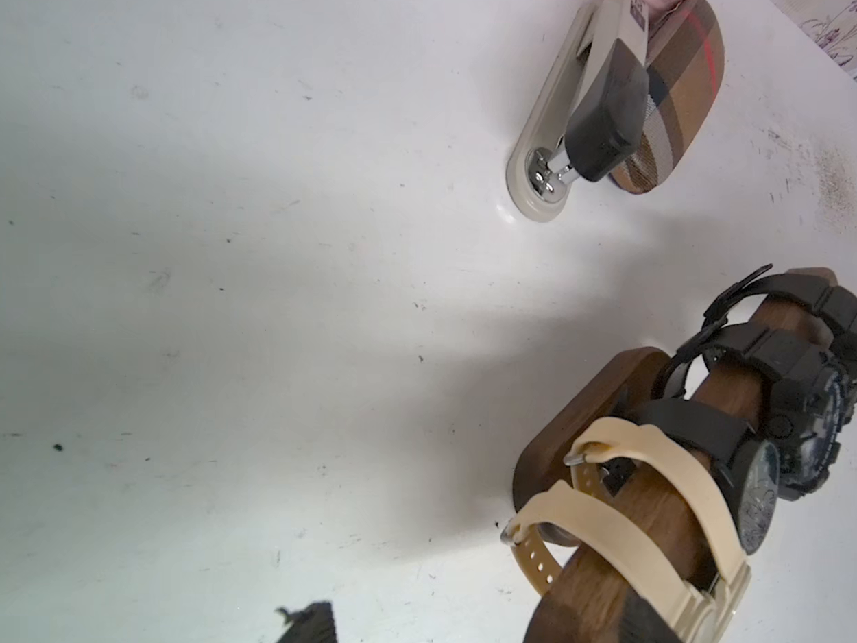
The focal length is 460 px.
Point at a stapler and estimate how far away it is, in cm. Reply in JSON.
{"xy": [582, 130], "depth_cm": 20.5}
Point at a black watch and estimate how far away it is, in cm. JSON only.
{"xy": [801, 370], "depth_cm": 18.0}
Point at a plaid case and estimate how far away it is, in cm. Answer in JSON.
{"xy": [687, 38], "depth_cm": 28.5}
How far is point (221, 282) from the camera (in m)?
0.163
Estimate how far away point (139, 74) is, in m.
0.157
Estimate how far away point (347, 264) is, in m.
0.189
